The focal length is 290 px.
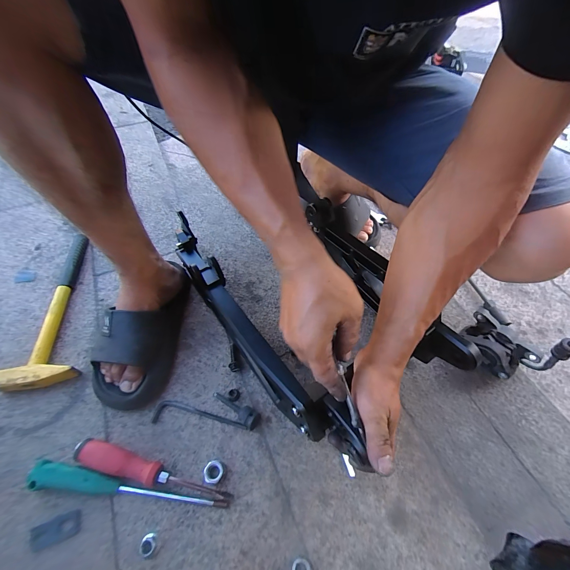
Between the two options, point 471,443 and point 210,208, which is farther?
point 210,208

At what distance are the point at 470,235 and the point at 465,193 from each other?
0.121 feet

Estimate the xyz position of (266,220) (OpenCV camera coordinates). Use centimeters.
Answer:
(-1.6, -5.6, 25.6)

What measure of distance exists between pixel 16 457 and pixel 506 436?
672 millimetres

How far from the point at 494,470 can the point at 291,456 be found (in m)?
0.264

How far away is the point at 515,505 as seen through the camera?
0.358 m

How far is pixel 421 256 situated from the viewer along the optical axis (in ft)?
0.954

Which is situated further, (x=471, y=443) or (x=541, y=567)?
(x=471, y=443)

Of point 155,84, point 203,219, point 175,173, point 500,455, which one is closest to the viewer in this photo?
point 155,84

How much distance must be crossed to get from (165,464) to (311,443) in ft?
0.645

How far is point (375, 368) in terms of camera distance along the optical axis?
30.4 cm

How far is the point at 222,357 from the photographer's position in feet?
1.553

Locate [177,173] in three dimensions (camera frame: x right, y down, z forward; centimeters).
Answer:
(-27.8, -28.8, 75.5)

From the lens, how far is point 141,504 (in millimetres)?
365

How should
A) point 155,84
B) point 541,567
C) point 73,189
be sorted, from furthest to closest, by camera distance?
1. point 73,189
2. point 155,84
3. point 541,567

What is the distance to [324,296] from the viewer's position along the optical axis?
0.252m

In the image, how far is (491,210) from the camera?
252 millimetres

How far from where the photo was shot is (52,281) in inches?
21.77

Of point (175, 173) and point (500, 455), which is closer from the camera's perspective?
point (500, 455)

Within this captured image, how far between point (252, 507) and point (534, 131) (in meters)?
0.472

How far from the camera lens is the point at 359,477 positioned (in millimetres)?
381

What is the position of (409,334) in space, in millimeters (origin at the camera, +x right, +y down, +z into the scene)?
(127, 50, 299)

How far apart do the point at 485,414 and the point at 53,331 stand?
27.15 inches
